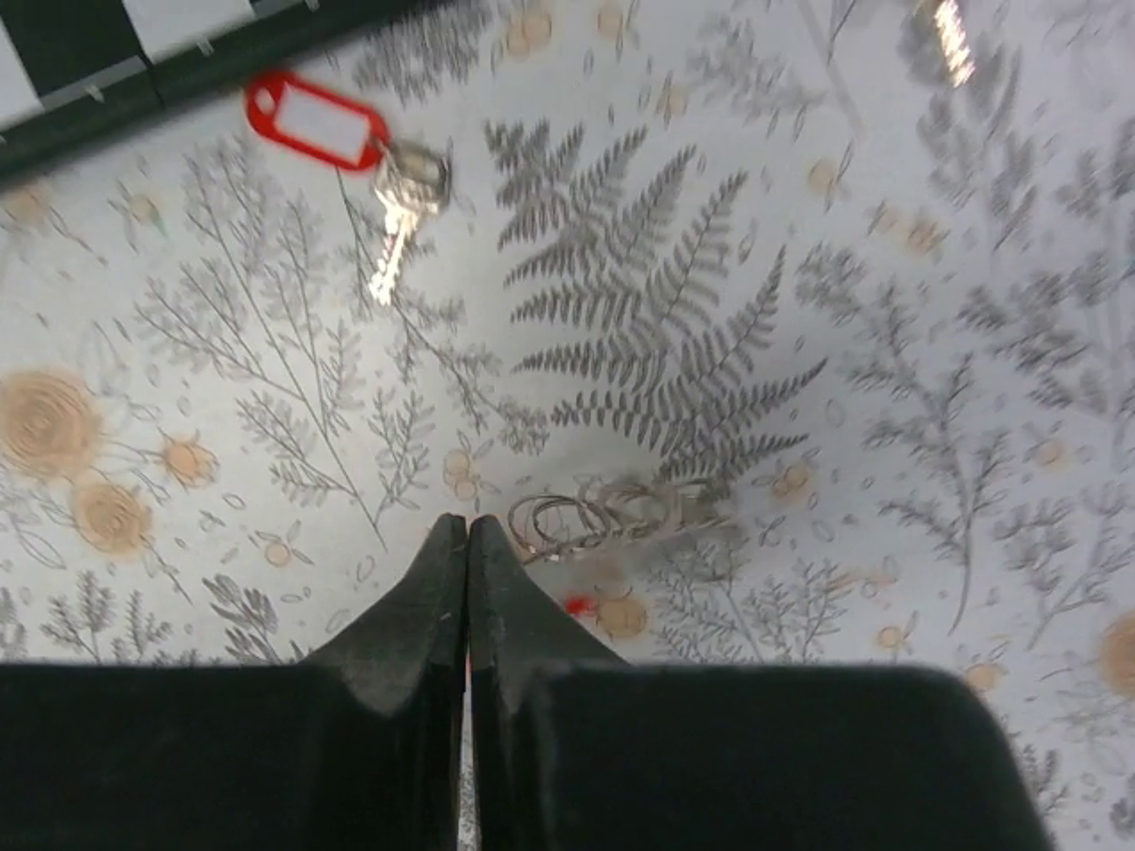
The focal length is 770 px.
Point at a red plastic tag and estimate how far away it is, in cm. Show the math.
Position in the image: (306, 116)
Edges: (301, 153), (327, 92)
Size in pixels = sqrt((327 - 301)^2 + (153 - 92)^2) = 66 px
Physical size: about 2.1 cm
Distance = focal length * physical size / size in pixels = 770 * 2.1 / 66 = 24.5 cm
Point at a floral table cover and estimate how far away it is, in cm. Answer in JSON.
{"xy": [809, 277], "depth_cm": 26.9}
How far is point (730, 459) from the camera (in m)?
0.284
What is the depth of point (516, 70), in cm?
25.4
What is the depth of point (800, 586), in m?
0.296
